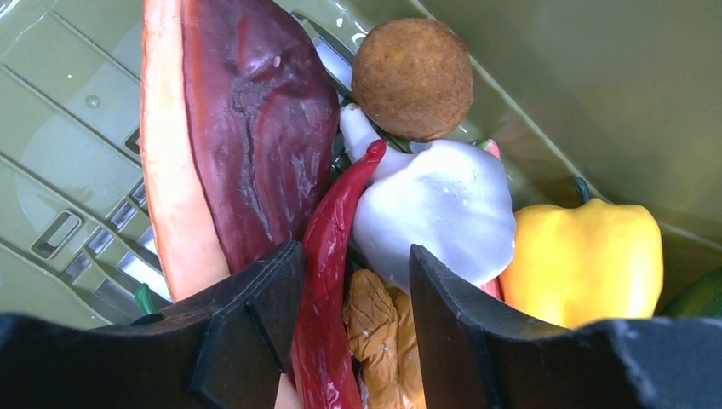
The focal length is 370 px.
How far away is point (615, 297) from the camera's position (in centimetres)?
14.7

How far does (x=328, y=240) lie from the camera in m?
0.152

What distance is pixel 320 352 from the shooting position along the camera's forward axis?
0.148 m

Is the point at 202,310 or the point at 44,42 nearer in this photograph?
the point at 202,310

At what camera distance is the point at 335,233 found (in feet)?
0.503

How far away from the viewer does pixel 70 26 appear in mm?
167

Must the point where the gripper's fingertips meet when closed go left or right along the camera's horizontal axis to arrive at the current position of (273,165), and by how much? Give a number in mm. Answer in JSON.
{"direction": "left", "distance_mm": 35}

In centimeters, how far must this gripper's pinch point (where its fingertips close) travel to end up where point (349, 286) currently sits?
2.8

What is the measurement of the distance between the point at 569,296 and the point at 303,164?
0.423 ft

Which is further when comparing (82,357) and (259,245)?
(259,245)

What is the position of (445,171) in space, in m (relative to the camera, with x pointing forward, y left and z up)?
(0.168, -0.036, 0.017)

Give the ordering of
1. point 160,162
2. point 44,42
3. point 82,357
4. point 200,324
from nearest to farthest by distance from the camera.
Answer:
point 82,357 → point 200,324 → point 160,162 → point 44,42

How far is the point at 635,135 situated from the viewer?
0.146 m

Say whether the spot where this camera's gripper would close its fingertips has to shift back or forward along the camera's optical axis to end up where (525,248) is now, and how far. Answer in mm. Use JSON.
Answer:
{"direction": "forward", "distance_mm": 20}

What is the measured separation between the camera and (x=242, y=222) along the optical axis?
6.13 inches

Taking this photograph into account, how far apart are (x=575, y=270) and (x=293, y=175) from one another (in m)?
0.128

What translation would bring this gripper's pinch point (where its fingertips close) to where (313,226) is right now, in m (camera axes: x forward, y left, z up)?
(0.006, 0.017, 0.009)

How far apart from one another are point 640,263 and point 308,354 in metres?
0.138

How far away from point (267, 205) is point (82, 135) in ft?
0.322

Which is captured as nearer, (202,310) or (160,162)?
(202,310)

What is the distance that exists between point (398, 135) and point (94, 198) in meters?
0.148

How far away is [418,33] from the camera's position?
0.472ft

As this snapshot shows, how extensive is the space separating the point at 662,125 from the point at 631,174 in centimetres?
3.6

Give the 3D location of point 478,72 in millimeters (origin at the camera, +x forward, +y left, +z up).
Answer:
(175, -54, 65)

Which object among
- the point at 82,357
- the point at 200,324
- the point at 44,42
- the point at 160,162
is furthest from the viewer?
the point at 44,42

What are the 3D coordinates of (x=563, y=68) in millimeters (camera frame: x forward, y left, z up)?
(142, -77, 54)

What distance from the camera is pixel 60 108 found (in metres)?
0.168
